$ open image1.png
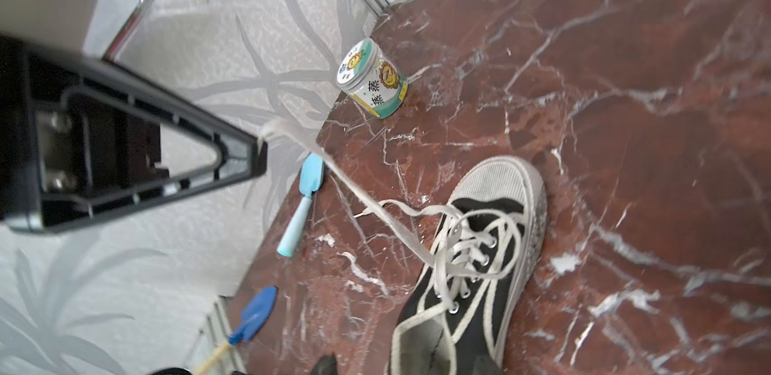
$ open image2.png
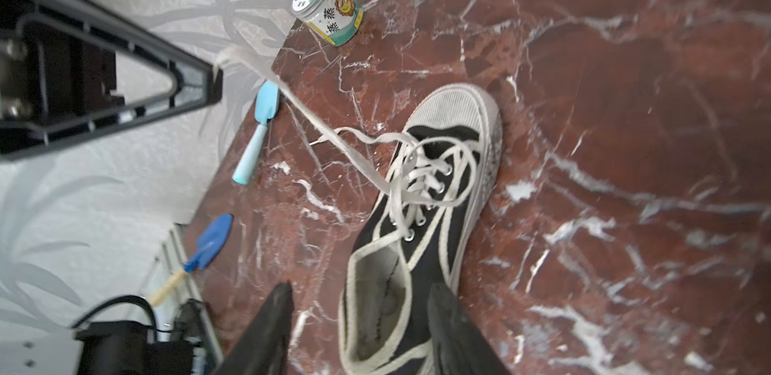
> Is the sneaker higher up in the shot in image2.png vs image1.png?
yes
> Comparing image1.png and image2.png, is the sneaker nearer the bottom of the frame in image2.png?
no
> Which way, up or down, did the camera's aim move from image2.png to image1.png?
up
